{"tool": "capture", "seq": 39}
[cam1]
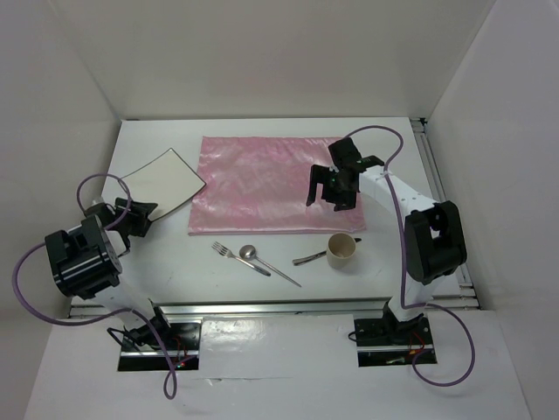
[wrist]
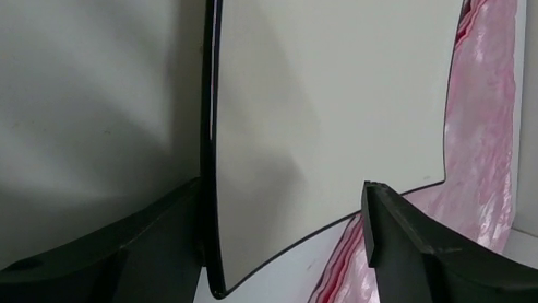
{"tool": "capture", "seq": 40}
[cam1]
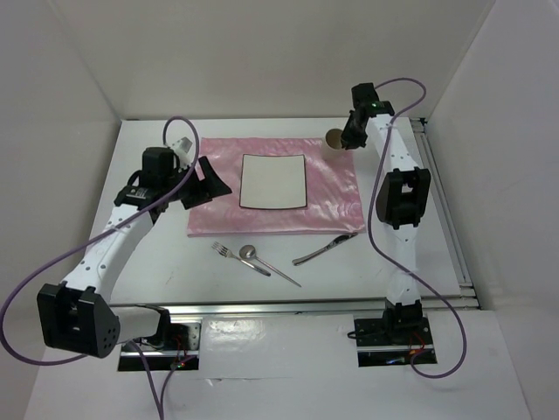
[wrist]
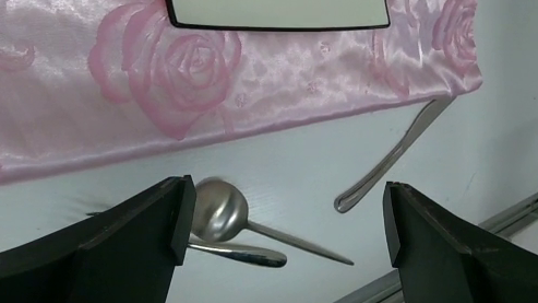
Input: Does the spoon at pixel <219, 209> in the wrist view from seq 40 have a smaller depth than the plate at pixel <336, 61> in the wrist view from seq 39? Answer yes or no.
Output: no
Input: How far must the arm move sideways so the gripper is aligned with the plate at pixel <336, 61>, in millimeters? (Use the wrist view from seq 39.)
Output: right 21mm
